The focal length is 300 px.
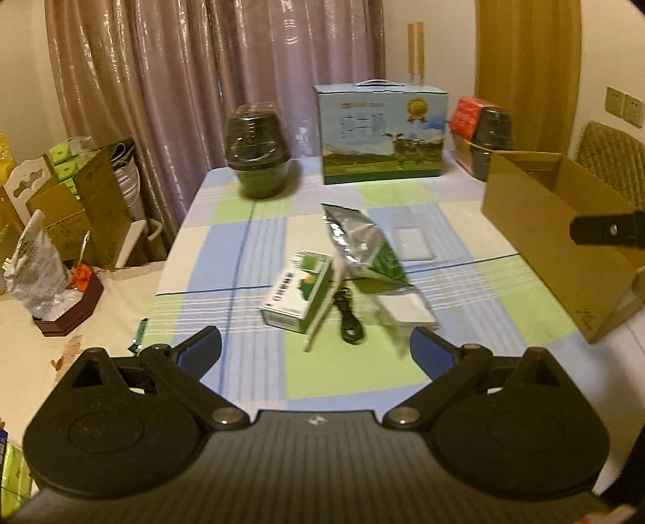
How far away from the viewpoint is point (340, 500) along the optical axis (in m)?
0.038

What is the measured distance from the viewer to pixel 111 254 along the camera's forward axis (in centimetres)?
98.5

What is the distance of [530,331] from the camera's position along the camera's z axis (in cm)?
30.6

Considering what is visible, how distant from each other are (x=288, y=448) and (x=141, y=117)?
1.660 metres

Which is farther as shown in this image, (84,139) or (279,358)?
(84,139)

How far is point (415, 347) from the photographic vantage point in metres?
0.122

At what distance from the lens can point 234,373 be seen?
0.308 meters

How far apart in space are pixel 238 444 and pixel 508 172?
52.1 centimetres

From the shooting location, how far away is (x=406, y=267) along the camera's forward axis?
0.424 metres

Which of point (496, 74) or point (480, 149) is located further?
point (496, 74)

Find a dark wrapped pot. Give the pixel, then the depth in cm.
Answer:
[256,149], 51.6 cm

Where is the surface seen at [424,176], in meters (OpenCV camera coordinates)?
(0.245, -0.181, 0.638)

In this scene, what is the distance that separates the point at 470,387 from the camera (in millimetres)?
72

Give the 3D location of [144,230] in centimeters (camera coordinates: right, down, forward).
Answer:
(-82.4, -12.6, 127.3)

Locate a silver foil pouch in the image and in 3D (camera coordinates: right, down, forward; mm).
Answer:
[358, 246], at (57, -14, 410)

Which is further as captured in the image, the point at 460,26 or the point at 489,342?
the point at 460,26

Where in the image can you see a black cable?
[348,319]

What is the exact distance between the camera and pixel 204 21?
1014mm

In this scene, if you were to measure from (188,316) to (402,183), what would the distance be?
0.499 meters

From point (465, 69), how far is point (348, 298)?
2.547ft
